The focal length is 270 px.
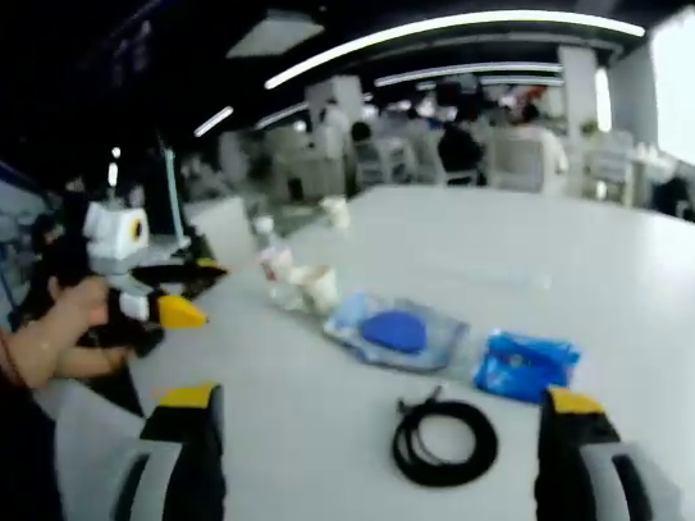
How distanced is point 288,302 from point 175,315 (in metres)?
0.33

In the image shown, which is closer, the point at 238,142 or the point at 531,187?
the point at 531,187

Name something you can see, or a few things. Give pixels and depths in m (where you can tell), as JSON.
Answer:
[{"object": "cup", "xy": [320, 288], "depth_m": 0.439}, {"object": "blue packet", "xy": [525, 365], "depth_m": 0.260}, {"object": "bottle", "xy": [275, 265], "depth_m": 0.475}, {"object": "clear bag", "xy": [397, 330]}, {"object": "cable coil", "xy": [444, 440]}]

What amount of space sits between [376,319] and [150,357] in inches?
20.25

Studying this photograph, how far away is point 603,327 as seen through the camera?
0.880 ft

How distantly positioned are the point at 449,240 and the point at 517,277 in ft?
0.70

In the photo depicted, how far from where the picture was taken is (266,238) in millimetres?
465

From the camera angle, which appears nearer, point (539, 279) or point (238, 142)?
point (539, 279)

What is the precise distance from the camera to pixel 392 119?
142.87 inches

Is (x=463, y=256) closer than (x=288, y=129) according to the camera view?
Yes

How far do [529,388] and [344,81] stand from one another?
519.6cm

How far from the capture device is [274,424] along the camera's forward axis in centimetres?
29.7

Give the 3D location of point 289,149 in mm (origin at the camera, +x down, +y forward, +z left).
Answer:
(-2066, 4705, 1105)

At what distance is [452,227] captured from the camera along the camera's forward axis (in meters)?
0.68

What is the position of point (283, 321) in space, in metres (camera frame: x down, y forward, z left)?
(0.113, 0.487, 0.120)

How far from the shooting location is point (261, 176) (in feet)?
16.55

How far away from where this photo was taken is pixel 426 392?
29.3 centimetres

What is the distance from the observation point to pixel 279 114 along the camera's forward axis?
4.69 meters
